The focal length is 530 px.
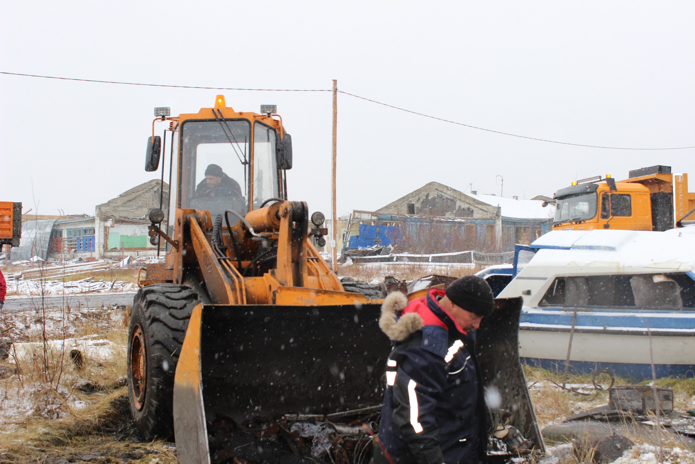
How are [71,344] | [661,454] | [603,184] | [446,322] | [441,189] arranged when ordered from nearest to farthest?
1. [446,322]
2. [661,454]
3. [71,344]
4. [603,184]
5. [441,189]

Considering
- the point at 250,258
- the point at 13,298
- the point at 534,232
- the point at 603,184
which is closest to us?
the point at 250,258

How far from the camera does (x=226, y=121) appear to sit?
5332 millimetres

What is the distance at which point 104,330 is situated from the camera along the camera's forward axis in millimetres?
8273

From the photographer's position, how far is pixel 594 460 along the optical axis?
347 cm

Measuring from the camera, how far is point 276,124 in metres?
5.57

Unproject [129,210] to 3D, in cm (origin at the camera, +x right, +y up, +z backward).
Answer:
(-1729, 170, -4212)

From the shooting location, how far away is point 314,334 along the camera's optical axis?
3717 millimetres

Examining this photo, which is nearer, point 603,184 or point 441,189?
point 603,184

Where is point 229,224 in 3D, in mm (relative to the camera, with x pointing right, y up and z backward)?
(-1089, 66, -4891)

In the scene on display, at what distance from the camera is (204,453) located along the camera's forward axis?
114 inches

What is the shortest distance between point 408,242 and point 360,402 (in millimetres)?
23456

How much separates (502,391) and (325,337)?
138cm

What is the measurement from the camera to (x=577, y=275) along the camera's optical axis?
579 centimetres

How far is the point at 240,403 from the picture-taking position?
11.6 ft

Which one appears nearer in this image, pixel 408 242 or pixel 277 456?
pixel 277 456

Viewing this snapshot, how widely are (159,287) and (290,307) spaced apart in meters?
1.38

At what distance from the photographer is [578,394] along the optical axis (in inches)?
202

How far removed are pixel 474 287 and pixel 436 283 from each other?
5954mm

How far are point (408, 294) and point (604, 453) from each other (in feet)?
5.62

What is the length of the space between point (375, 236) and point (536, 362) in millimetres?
23727

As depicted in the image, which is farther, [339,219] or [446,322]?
[339,219]

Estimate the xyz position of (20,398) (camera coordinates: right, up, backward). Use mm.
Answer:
(-2989, -1519, -4848)
